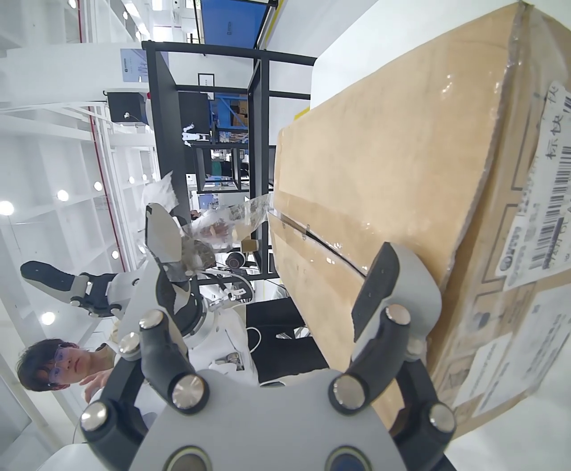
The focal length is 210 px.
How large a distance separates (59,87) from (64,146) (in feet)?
3.991

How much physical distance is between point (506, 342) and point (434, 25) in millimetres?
334

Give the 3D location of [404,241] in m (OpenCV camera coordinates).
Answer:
(0.058, 0.004, 0.099)

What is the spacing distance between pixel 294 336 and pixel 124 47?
4.324m

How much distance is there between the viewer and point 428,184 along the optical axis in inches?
3.45

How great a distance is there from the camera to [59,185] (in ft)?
11.705

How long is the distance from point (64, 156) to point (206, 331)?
5.291 m

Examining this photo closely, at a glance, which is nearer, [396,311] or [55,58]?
[396,311]

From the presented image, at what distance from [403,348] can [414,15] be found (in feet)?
1.293

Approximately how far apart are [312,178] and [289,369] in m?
0.780

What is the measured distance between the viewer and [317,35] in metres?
1.621

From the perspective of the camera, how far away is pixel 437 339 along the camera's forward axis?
9.0 cm

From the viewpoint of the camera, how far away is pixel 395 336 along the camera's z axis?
68 mm

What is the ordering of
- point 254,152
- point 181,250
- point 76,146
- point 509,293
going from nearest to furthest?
1. point 509,293
2. point 181,250
3. point 254,152
4. point 76,146

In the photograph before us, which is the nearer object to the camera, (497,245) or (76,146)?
(497,245)

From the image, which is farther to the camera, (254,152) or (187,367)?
(254,152)

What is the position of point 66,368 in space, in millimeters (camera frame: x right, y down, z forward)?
(-832, 527, 795)

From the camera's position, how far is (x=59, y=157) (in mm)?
3572

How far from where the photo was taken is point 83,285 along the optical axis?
0.211m

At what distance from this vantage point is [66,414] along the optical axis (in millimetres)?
2155

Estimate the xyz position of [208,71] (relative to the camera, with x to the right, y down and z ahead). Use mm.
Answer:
(-1023, -2384, 3077)

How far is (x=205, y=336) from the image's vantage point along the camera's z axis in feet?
0.961

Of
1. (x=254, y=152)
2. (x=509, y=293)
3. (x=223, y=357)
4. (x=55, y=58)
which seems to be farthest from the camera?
(x=55, y=58)
